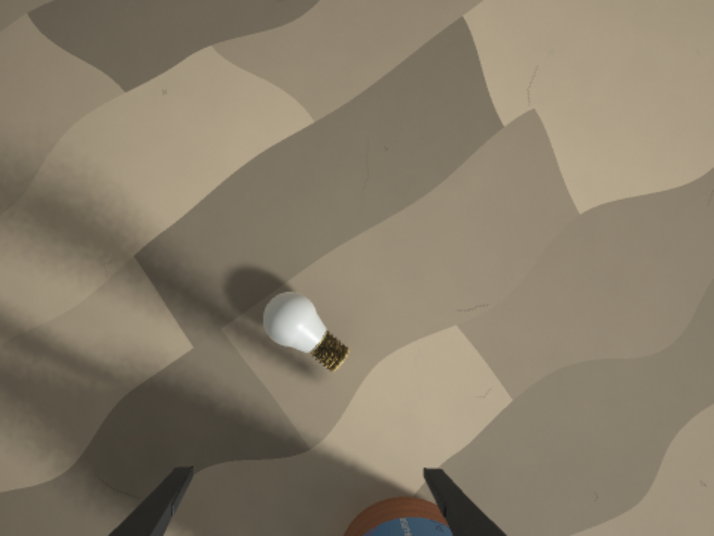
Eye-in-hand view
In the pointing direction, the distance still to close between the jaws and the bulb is 1.8 cm.
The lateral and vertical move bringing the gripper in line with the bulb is 0.2 cm left and 5.1 cm up.
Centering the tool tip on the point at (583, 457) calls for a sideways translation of 13.3 cm right.
